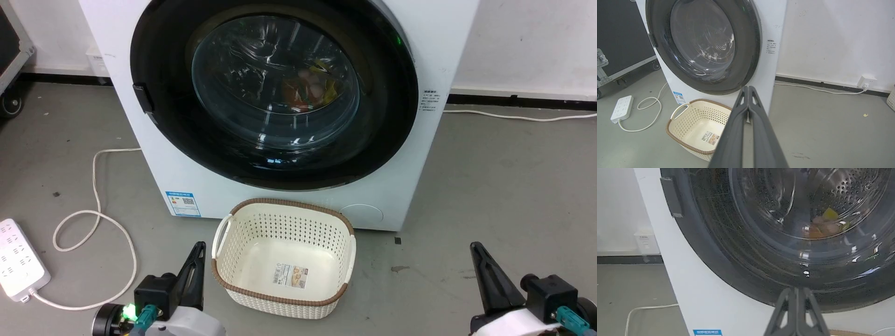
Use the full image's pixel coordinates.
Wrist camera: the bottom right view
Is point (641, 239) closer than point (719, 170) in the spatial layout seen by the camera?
No

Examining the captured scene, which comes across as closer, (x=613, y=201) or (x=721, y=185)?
(x=721, y=185)

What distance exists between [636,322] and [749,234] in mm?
639

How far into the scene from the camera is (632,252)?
1.271m

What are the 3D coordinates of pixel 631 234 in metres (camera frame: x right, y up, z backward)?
(-0.493, 0.070, -1.225)

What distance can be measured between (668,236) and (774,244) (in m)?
0.199

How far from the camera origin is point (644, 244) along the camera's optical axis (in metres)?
1.209

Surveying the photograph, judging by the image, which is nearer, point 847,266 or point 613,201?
point 847,266

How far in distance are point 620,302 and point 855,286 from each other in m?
0.916

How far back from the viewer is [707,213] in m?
0.448

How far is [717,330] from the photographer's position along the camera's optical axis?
617 mm

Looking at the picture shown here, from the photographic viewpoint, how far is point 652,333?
2.803 ft

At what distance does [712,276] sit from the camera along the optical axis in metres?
0.538

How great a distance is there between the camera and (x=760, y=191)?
1.528 feet

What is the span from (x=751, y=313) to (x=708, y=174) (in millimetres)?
308

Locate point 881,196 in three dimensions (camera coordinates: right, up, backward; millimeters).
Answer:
(241, 103, -418)

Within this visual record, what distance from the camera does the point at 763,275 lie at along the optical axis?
48.0 cm
